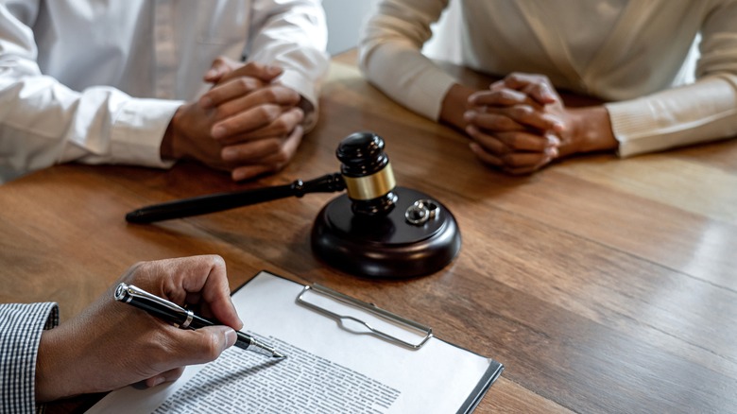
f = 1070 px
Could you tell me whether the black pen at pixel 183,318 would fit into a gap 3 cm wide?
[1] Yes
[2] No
1
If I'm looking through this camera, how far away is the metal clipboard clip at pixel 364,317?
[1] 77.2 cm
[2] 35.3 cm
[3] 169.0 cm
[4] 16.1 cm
1
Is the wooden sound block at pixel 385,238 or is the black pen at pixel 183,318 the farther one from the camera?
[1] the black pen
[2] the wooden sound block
2
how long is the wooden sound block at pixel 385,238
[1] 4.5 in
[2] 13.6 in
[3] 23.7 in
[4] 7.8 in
1
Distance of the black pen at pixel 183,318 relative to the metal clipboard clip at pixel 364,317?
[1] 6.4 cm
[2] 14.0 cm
2
